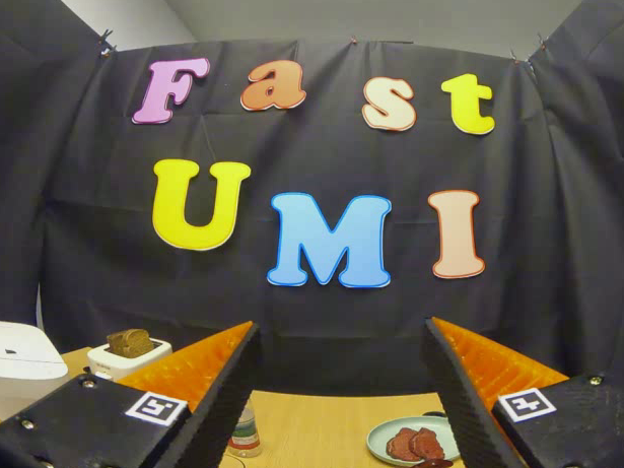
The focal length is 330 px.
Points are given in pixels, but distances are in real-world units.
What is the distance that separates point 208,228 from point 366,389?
2.342ft

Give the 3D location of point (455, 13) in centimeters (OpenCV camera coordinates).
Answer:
(113.9, -198.4, 187.8)

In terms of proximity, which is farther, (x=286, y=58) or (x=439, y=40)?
(x=439, y=40)

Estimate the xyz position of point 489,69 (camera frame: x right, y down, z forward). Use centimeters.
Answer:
(75.3, -77.2, 107.3)

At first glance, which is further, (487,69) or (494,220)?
(487,69)

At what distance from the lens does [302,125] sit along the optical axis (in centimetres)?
102.3

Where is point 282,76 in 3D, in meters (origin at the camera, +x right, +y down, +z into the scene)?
(-0.115, -0.623, 1.032)

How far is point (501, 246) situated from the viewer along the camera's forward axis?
0.898 m

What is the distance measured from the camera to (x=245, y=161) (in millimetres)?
994

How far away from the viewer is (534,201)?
2.795 feet

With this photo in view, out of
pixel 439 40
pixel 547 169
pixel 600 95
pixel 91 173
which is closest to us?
pixel 600 95

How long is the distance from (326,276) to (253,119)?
0.618 meters

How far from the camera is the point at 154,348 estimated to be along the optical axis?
0.653m

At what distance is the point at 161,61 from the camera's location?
104.1 centimetres

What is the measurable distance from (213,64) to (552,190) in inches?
51.48

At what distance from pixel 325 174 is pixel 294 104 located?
30.4 cm

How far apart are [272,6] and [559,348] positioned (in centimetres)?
311.2

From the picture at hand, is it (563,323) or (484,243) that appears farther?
(484,243)

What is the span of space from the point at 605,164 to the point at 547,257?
35.9 cm

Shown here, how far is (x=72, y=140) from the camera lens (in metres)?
1.013

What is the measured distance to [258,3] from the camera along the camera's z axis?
208.9 centimetres

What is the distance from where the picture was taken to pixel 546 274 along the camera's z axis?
2.471 ft

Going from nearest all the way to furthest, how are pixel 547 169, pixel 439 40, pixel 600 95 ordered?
1. pixel 600 95
2. pixel 547 169
3. pixel 439 40
